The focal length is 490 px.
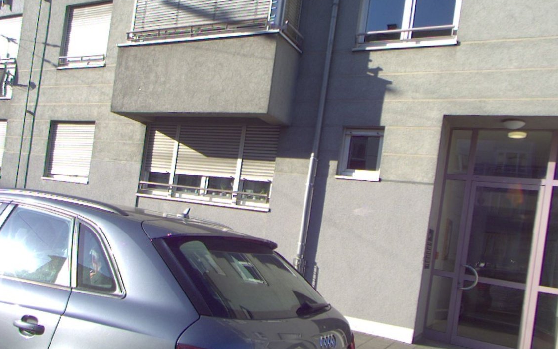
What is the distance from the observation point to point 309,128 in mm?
8554

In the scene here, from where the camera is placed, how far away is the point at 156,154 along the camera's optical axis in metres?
10.1

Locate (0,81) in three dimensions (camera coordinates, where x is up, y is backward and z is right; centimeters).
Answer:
(242, -1295, -748)

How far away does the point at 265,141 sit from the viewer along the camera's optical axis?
907cm

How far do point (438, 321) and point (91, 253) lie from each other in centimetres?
847

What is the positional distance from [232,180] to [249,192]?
607mm

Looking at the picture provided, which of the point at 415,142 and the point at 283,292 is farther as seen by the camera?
the point at 415,142

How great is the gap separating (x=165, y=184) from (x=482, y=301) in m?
8.18

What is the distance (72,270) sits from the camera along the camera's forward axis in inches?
102

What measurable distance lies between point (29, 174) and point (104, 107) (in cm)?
280

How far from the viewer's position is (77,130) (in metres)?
11.3

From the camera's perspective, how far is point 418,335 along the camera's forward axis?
7.54 meters

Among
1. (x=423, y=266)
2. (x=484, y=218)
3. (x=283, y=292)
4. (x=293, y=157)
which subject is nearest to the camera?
(x=283, y=292)

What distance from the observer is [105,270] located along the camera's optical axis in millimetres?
2544

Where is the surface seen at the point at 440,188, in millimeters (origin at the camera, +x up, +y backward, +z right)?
(-234, -7995, 2550)

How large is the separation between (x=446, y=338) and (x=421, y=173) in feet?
8.38

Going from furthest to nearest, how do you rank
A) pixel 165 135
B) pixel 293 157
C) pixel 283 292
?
pixel 165 135
pixel 293 157
pixel 283 292

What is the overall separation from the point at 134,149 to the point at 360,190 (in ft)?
16.3

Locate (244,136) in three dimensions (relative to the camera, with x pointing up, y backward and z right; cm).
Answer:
(68, -926, -66)

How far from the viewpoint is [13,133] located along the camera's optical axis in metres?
12.2

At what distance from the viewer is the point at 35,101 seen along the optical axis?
12009mm

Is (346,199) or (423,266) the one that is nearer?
(423,266)

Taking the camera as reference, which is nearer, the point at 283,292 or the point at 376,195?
the point at 283,292
